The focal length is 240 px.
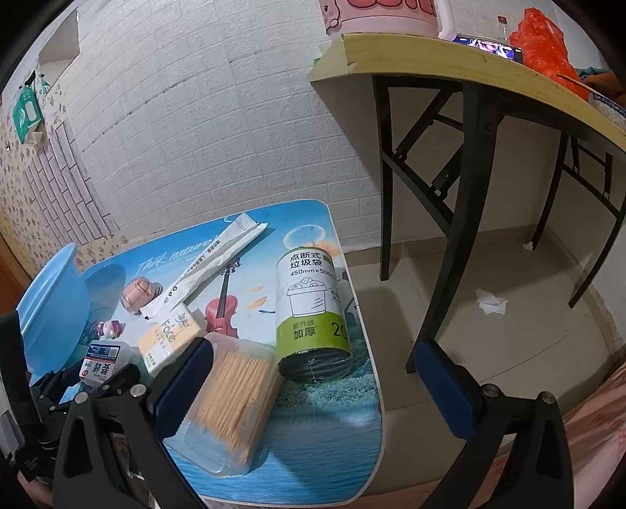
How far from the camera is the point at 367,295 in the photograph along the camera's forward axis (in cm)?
89.9

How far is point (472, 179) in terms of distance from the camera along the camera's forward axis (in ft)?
0.719

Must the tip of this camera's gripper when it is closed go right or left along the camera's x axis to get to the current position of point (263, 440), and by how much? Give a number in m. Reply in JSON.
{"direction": "left", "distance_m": 0.034}

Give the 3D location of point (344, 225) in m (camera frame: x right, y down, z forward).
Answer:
(0.109, -0.158, 0.861)

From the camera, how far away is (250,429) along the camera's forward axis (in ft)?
0.391

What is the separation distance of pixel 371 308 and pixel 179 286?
73.4 centimetres

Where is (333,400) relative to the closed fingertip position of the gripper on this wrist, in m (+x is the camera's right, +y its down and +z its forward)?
(0.012, 0.049, 0.009)

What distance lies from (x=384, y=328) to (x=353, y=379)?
2.260 ft

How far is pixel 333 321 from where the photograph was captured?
0.135 meters

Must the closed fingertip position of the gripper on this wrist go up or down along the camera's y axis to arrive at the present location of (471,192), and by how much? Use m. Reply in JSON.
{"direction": "up", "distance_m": 0.127}

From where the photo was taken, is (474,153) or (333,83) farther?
(333,83)

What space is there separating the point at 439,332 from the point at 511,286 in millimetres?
429

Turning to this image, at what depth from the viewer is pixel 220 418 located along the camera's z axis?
0.129 m

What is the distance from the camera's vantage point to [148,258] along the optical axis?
0.322m

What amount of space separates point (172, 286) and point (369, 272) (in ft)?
2.746

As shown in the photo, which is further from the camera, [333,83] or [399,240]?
[399,240]

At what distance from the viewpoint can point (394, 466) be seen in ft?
1.523

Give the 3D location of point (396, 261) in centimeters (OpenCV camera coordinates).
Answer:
(35.2, -2.9, 98.1)

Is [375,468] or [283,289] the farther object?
[283,289]

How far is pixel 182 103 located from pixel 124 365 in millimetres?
713

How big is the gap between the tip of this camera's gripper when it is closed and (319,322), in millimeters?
7

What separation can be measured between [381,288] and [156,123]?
1005 millimetres

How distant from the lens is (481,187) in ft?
0.729

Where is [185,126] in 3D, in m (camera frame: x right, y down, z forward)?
(-0.396, -0.435, 0.560)

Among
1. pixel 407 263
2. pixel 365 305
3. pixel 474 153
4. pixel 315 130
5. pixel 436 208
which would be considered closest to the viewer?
pixel 474 153

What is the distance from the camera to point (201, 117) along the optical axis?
0.550 m

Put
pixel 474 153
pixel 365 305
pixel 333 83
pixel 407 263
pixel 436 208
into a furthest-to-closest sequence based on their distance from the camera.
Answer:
pixel 407 263
pixel 365 305
pixel 333 83
pixel 436 208
pixel 474 153
